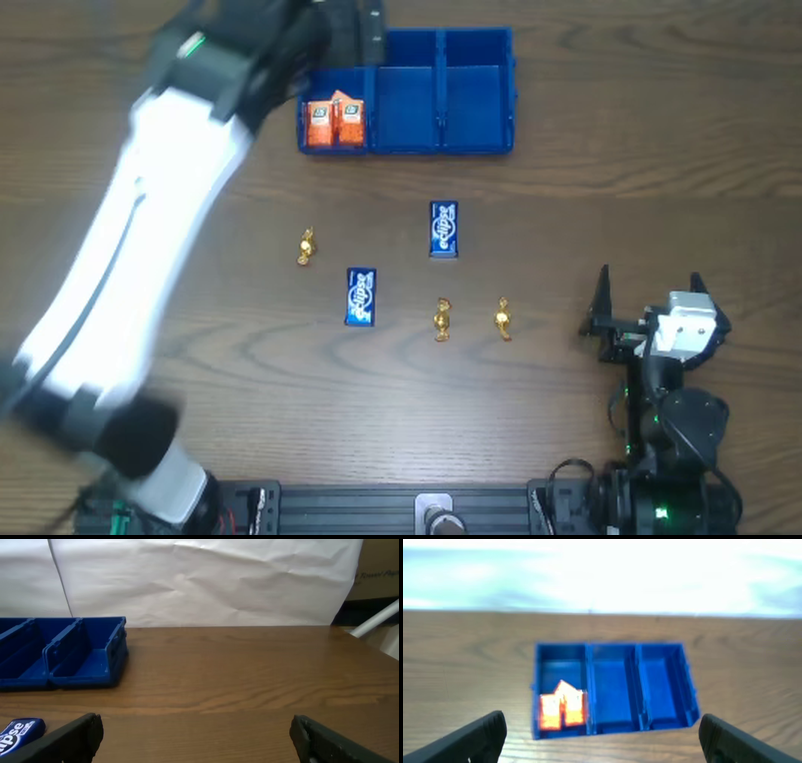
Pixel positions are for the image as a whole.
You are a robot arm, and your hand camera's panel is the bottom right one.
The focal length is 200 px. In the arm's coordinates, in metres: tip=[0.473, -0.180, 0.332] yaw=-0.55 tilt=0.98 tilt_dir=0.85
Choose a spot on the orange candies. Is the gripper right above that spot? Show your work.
Orange candies: at (563, 708)
Where the gripper would land: (564, 748)
Error right in the image: about -0.014 m
Error up in the image: about 0.068 m
Image right, in the arm's axes = (cos(yaw), sin(yaw)) = (cos(-0.55), sin(-0.55)) = (0.853, -0.523)
Image up, in the arm's axes = (-sin(yaw), cos(yaw)) = (0.523, 0.853)
Move = error right * image right + error up * image up = -0.014 * (0.853, -0.523) + 0.068 * (0.523, 0.853) = (0.024, 0.065) m
Goal = tip + move = (0.473, -0.180) + (0.024, 0.065) = (0.497, -0.115) m
Distance to move = sqrt(0.024^2 + 0.065^2) = 0.069 m
Lined up (within 0.02 m)? 0.069 >= 0.02, so no
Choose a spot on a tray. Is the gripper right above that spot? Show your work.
Tray: at (613, 688)
Where the gripper would land: (564, 748)
Error right in the image: about 0.093 m
Error up in the image: about 0.125 m
Image right, in the arm's axes = (cos(yaw), sin(yaw)) = (cos(-0.55), sin(-0.55)) = (0.853, -0.523)
Image up, in the arm's axes = (-sin(yaw), cos(yaw)) = (0.523, 0.853)
Move = error right * image right + error up * image up = 0.093 * (0.853, -0.523) + 0.125 * (0.523, 0.853) = (0.145, 0.058) m
Goal = tip + move = (0.473, -0.180) + (0.145, 0.058) = (0.618, -0.122) m
Distance to move = sqrt(0.145^2 + 0.058^2) = 0.156 m
Lined up (within 0.02 m)? 0.156 >= 0.02, so no
